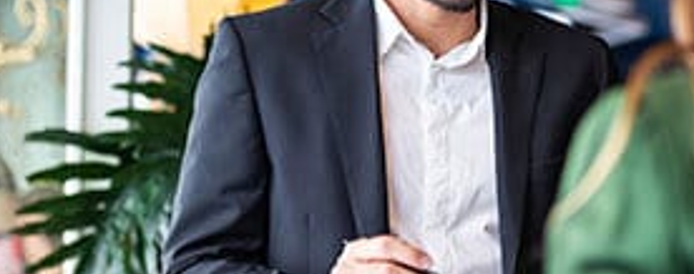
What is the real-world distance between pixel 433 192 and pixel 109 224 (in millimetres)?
1311

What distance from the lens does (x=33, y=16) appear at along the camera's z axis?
3380mm

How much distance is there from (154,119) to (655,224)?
2.27 meters

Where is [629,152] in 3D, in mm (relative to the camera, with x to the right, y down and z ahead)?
(122, 7, 782)

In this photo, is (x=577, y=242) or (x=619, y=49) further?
(x=619, y=49)

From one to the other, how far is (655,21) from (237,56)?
26.7 feet

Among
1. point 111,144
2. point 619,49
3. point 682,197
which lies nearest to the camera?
point 682,197

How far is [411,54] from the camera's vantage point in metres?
1.91

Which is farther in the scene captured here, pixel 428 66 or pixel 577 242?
pixel 428 66

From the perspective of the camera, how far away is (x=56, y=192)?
3.43 metres

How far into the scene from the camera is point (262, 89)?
1851 millimetres

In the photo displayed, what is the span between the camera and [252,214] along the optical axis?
1806 millimetres

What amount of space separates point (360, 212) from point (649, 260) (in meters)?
1.03

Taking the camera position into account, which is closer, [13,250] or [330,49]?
[330,49]

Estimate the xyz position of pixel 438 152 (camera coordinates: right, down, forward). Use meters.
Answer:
(0.09, 0.02, 1.86)

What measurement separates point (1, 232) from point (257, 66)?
1595mm

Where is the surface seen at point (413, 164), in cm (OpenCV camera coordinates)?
(7, 3, 186)

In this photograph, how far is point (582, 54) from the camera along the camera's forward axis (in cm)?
195

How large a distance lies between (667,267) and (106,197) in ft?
7.76

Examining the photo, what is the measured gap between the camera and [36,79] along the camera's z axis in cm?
338

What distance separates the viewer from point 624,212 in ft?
2.57

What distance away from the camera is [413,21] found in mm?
1912

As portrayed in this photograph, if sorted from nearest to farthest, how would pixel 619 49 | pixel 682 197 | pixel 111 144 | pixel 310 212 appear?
pixel 682 197, pixel 310 212, pixel 111 144, pixel 619 49
